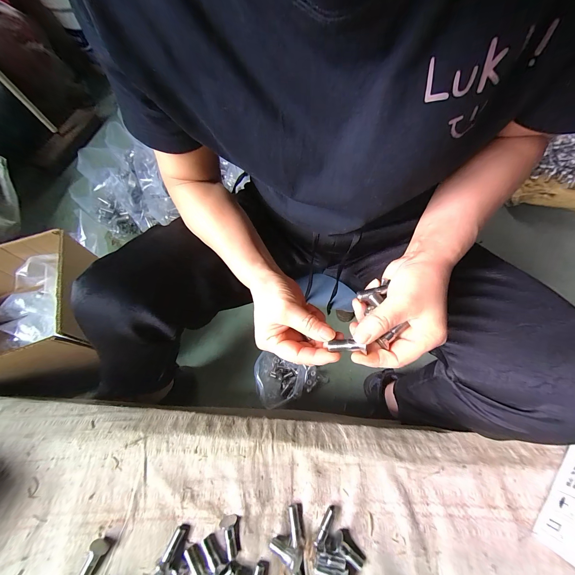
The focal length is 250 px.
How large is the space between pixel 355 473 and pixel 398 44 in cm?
40.1

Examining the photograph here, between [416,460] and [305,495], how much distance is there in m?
0.141

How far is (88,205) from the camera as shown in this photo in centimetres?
67.1

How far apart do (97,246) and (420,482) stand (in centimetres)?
89.9

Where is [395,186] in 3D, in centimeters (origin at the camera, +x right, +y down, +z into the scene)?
(9.1, -8.5, 20.8)

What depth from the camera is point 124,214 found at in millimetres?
719

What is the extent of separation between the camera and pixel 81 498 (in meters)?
0.305

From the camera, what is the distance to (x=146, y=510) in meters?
0.298

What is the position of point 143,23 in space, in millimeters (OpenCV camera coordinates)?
(-97, -178, 166)

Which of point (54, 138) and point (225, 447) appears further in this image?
point (54, 138)

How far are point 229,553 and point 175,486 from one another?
9.4 centimetres

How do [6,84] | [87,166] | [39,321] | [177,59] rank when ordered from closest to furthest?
[177,59] < [39,321] < [87,166] < [6,84]

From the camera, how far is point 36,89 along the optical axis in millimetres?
905

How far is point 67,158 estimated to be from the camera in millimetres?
997

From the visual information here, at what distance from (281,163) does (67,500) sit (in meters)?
0.470

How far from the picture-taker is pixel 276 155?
21.9 centimetres

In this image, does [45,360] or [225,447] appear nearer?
[225,447]

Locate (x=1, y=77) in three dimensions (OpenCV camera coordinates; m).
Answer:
(-0.881, -0.648, 0.760)

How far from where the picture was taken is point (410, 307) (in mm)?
208

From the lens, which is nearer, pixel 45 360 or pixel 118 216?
pixel 45 360

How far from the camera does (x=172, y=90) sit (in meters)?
0.195

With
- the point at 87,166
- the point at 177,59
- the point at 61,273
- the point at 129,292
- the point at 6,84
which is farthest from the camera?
the point at 6,84

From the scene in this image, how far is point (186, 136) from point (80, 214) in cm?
60.0
